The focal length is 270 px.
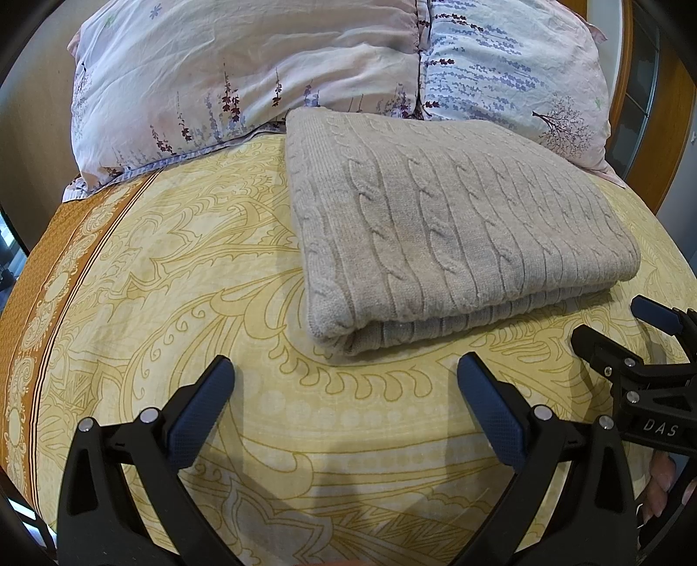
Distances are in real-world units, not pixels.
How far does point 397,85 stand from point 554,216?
0.244 m

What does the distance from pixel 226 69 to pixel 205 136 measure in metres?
0.087

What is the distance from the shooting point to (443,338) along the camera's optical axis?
12.2 centimetres

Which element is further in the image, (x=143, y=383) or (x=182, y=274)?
(x=182, y=274)

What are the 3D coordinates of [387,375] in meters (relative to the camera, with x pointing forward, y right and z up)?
(0.111, 0.018, -0.039)

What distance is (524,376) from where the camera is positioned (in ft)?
0.347

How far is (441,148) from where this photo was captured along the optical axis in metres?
0.130

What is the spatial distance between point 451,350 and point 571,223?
12.0 centimetres

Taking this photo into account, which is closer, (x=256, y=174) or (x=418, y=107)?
(x=256, y=174)

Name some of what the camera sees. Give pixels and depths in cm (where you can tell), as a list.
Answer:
- yellow bedsheet [196,270]: 15.0 cm
- grey cable-knit sweater [453,218]
- floral pillows [244,74]: 21.3 cm

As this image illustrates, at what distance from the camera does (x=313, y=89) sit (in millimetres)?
239

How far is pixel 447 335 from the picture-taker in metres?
0.120

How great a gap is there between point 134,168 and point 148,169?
2.4 cm

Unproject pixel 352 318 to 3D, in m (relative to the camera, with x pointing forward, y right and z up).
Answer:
(0.091, 0.002, -0.011)

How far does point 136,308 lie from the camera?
0.428 feet

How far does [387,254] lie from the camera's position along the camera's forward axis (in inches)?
4.01

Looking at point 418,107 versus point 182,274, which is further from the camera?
point 418,107

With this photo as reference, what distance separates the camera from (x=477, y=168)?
126 millimetres
